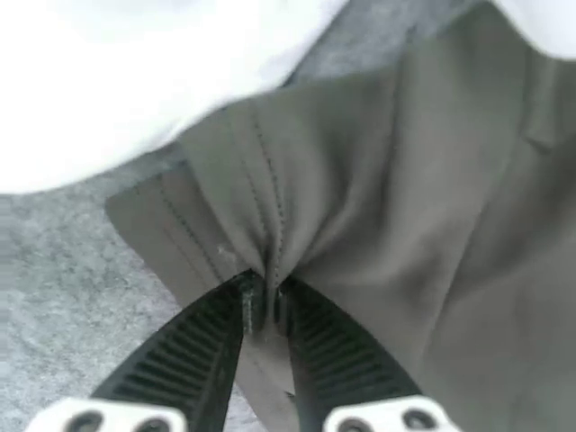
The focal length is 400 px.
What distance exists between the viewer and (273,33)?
92mm

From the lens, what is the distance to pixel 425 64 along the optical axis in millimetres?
96

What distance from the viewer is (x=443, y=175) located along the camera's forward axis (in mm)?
107

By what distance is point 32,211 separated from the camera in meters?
0.125

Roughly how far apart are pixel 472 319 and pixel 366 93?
0.083 meters

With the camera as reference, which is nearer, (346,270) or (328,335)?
(328,335)

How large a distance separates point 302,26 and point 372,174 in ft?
0.136

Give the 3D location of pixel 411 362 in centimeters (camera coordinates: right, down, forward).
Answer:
(4.0, 5.1, 14.2)

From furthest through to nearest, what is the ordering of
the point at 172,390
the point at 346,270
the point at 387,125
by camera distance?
the point at 346,270
the point at 387,125
the point at 172,390

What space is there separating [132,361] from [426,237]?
8.2cm

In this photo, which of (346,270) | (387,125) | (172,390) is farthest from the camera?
(346,270)

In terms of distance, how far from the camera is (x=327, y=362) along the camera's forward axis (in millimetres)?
92

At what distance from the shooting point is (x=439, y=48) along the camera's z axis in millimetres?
96

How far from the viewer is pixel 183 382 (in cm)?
8.4

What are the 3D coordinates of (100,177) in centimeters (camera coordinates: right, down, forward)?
(-5.7, -1.1, 11.9)

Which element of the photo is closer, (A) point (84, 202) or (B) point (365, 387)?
(B) point (365, 387)

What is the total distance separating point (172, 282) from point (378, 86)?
0.088 metres

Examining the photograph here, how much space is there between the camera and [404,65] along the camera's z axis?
3.85 inches

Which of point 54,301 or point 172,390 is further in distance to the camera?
point 54,301

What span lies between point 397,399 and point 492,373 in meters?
0.086

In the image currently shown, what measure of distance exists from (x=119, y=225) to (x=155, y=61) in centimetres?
5.4

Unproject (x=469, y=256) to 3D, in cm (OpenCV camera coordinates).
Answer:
(5.2, 1.2, 12.3)

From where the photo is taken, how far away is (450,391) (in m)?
0.152
